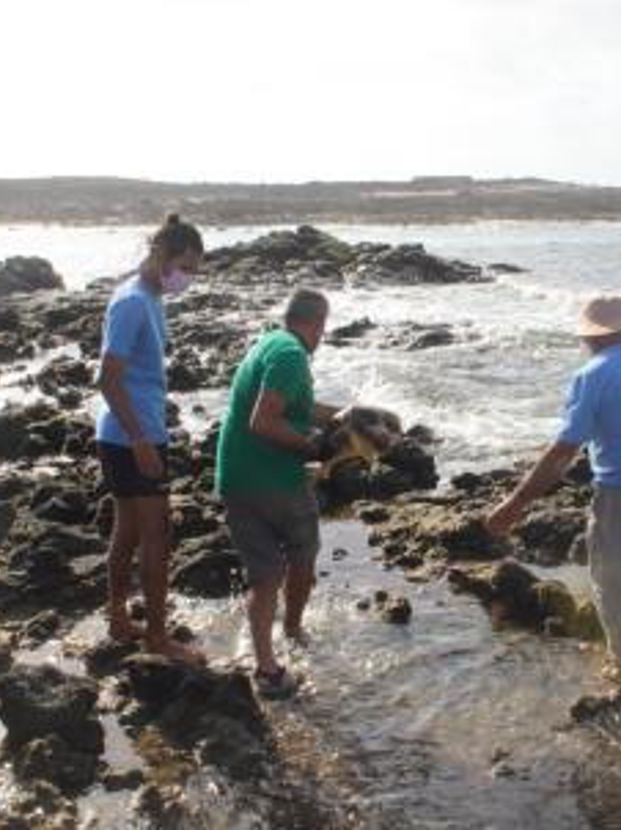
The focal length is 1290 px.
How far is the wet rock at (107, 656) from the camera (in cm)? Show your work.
Edge pixels: (88, 673), (136, 638)
Actual size ≈ 36.0 cm
Size in pixels = √((136 − 88)² + (673 − 638)²) = 59 px
Depth = focal length × actual size / size in pixels = 1290 × 36.0 / 59 = 787.1 cm
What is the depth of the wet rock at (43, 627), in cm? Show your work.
Edge pixels: (21, 633), (61, 615)
Actual size ≈ 28.2 cm
Size in pixels = √((61 − 21)² + (633 − 615)²) = 44 px
Depth = focal length × actual size / size in pixels = 1290 × 28.2 / 44 = 826.8 cm
